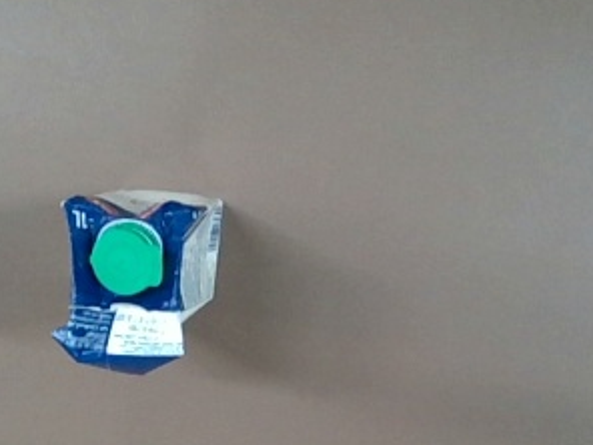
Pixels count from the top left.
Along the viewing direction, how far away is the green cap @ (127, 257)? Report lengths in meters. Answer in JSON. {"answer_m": 0.347}
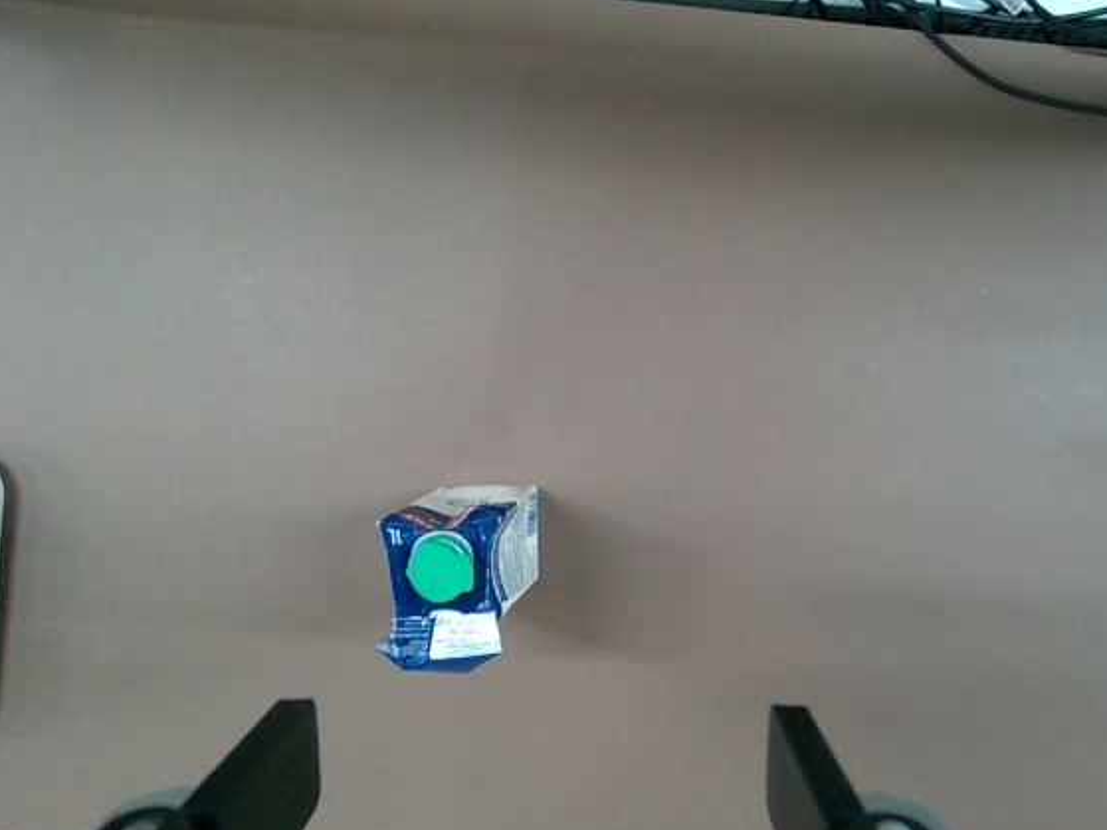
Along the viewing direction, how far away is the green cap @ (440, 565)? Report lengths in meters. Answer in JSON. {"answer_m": 0.370}
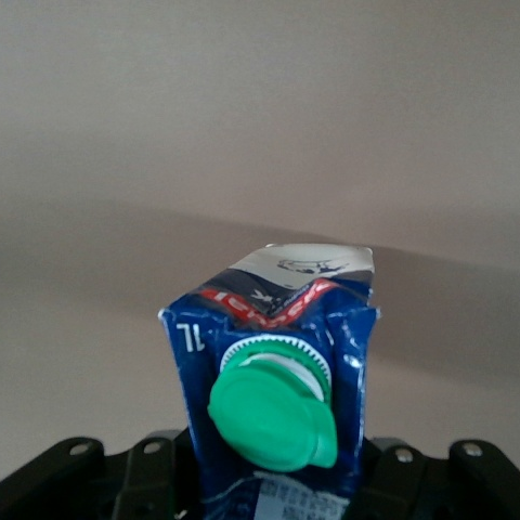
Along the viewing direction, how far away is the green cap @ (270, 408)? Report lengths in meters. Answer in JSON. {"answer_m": 0.101}
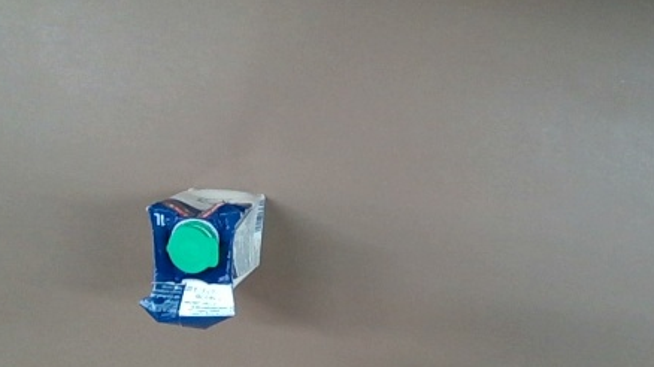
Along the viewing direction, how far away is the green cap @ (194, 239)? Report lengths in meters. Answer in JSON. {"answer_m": 0.361}
